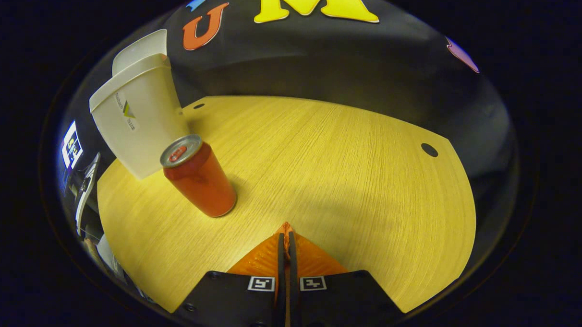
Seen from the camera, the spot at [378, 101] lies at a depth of 371 millimeters.
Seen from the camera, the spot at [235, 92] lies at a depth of 554 millimeters.
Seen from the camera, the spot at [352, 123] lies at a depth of 353 millimeters.
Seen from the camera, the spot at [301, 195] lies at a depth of 208 millimeters.
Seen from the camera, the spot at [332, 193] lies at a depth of 208 millimeters.
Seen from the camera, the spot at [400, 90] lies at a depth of 300 millimeters.
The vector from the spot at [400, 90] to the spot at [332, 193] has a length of 388 millimeters.
